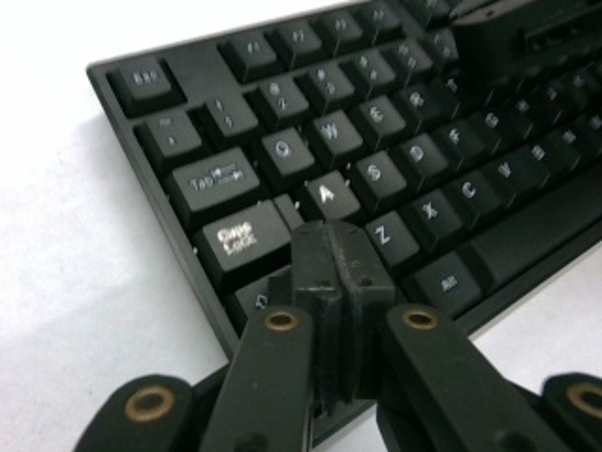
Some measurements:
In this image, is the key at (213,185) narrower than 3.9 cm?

yes

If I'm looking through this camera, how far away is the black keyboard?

13 cm

